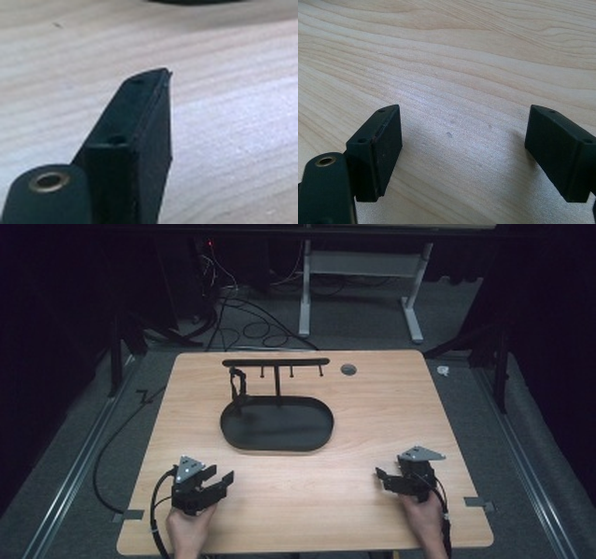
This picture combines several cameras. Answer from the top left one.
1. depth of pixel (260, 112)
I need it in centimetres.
Approximately 17.0cm.
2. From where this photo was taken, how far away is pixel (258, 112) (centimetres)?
Approximately 17.0cm.
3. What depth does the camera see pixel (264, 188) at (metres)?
Approximately 0.154m.
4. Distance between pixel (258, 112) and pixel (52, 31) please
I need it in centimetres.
Approximately 8.8cm.
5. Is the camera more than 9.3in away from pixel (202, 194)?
No.
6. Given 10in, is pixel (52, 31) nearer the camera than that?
Yes.
